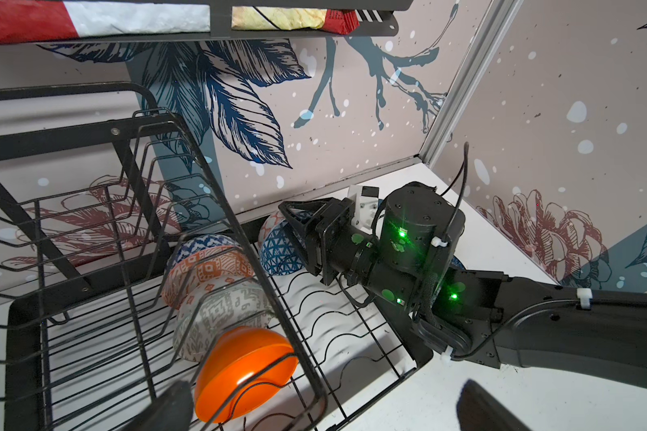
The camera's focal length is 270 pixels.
Input: How far to the side of the end effector does the glossy orange bowl seen at (250, 348) lie?
(A) 69 mm right
(B) 69 mm left
Output: (B) 69 mm left
Input: How deep is the glossy orange bowl seen at (250, 348) relative to the fingertips, in the gripper's pointing direction?
(A) 134 mm
(B) 91 mm
Output: (A) 134 mm
